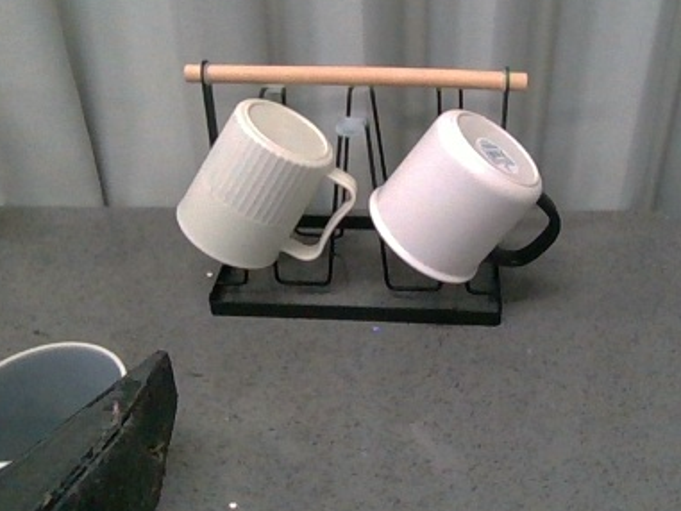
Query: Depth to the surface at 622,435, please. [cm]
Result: It's about 44.7 centimetres away.
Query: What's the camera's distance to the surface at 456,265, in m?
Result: Its depth is about 0.479 metres.
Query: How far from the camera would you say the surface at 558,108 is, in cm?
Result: Somewhere near 66.2 centimetres.
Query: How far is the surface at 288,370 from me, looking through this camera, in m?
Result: Somewhere near 0.512 metres.
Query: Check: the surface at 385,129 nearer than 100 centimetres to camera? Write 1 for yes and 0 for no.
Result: 1
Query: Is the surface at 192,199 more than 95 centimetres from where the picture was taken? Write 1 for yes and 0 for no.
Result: 0
